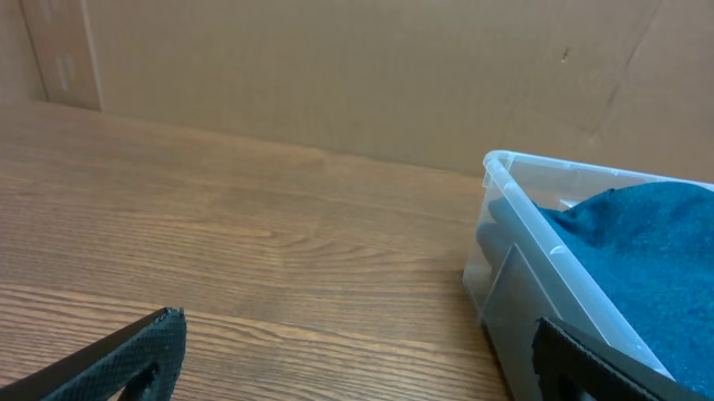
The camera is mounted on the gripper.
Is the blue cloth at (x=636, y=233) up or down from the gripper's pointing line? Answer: Down
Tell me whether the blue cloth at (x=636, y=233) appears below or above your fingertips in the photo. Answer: Above
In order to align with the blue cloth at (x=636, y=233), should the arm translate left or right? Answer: Right
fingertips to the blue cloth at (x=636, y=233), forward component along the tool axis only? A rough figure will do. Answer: 7 inches
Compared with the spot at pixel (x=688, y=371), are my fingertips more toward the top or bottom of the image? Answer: Top
